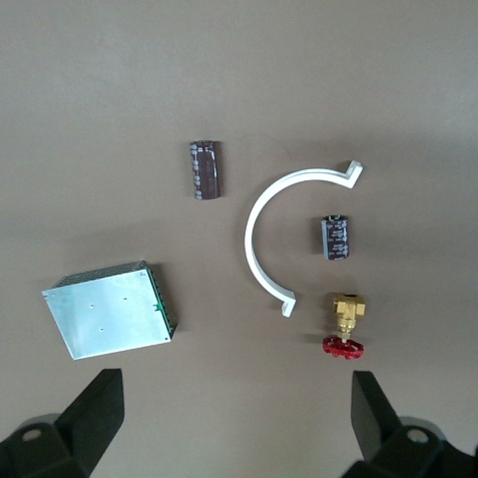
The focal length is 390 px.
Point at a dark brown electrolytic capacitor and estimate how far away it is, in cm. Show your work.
Position in the image: (205, 150)
Opposite edges: (204, 140), (206, 198)
Size in the image = √((206 - 204)² + (198 - 140)²) = 58 px
Actual size ≈ 6.1 cm
Distance = focal length × actual size / size in the image = 390 × 6.1 / 58 = 41.0 cm
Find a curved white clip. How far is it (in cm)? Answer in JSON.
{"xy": [346, 179], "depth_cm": 41.9}
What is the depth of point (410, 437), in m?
0.105
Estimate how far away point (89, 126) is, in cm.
42.5
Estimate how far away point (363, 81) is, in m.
0.410
